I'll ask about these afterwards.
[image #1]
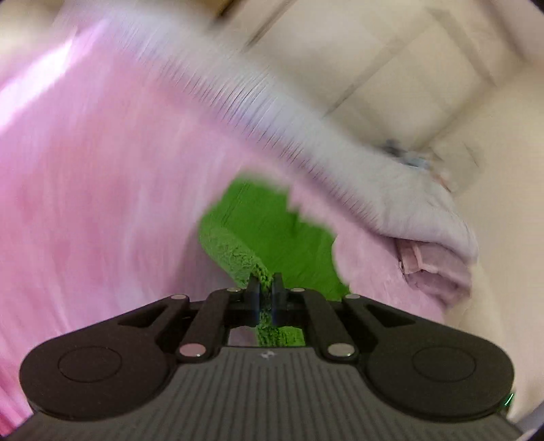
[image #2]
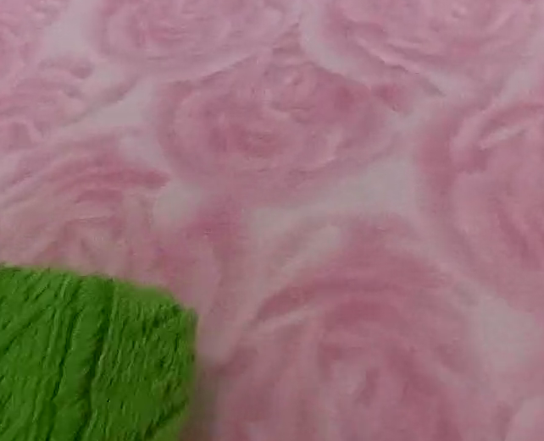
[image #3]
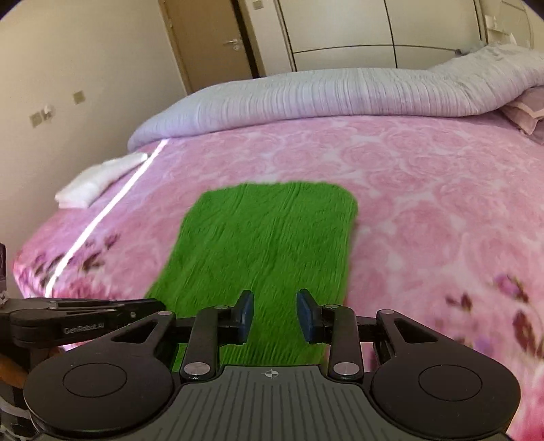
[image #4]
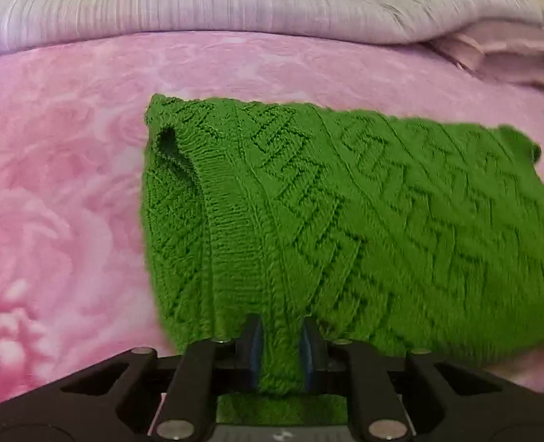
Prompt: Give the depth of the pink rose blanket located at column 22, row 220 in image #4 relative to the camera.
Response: About 0.216m

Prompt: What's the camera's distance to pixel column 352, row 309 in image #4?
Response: About 0.164m

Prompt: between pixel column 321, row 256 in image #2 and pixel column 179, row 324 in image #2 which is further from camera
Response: Pixel column 321, row 256 in image #2

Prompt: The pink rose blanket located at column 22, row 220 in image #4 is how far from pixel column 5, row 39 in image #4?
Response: About 0.712m

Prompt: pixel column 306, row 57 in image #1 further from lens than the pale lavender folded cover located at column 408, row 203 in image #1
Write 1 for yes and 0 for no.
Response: 1

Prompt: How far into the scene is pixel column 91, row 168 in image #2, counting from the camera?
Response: About 0.276m

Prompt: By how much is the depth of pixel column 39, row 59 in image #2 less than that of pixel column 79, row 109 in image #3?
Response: 0.929m

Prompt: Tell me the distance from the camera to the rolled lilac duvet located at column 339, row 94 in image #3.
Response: About 0.666m

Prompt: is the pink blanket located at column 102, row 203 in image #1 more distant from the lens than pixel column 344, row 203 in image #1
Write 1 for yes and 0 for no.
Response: 0

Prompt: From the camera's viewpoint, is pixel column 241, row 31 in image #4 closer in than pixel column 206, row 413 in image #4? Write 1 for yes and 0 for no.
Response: 0

